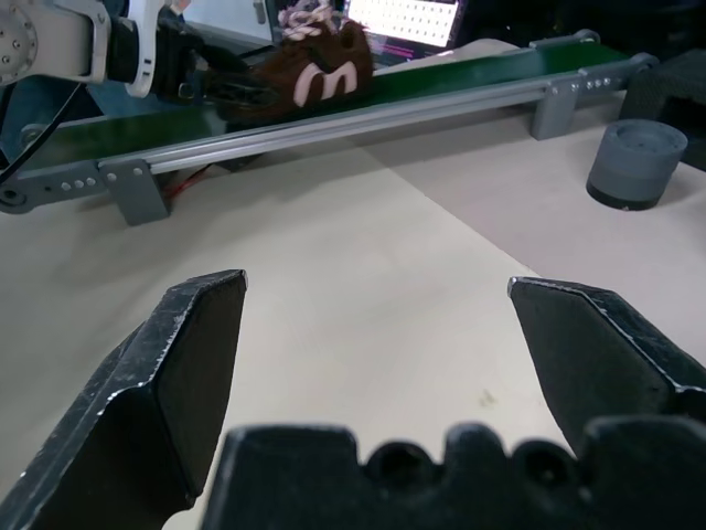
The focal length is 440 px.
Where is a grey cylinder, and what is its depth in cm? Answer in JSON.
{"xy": [631, 167], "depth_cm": 35.7}
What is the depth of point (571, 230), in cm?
37.7
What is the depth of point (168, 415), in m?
0.060
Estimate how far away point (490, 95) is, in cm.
40.7
